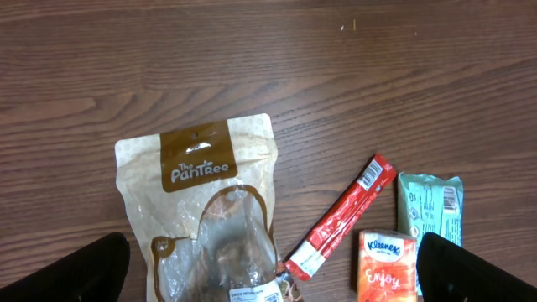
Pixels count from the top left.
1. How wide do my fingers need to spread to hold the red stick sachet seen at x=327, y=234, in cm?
roughly 3.0 centimeters
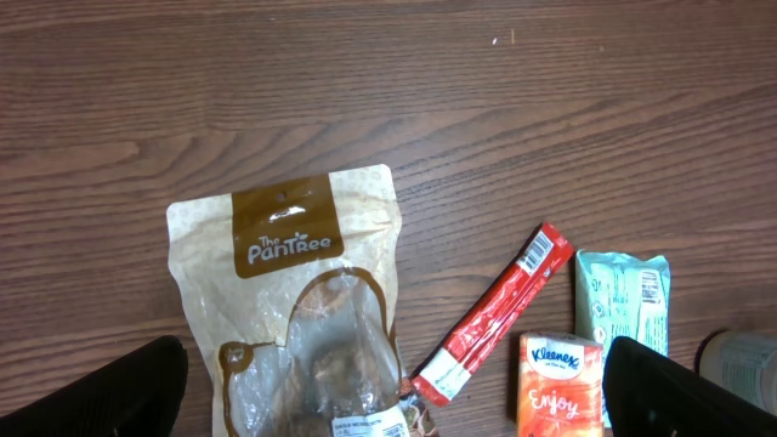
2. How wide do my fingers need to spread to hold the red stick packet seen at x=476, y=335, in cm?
roughly 3.0 centimeters
